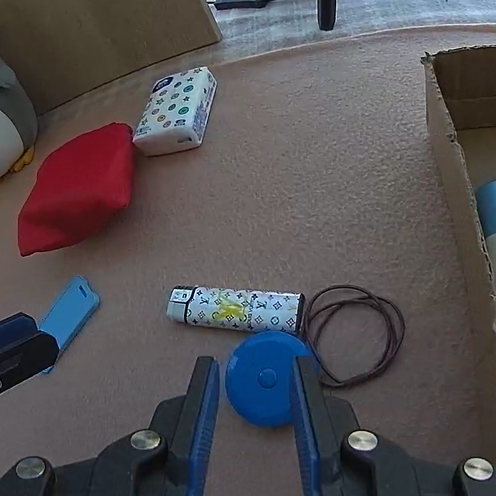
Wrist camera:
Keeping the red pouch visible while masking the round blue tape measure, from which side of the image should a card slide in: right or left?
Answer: right
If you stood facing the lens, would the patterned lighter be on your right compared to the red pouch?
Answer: no
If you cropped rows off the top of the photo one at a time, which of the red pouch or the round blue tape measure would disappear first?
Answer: the red pouch
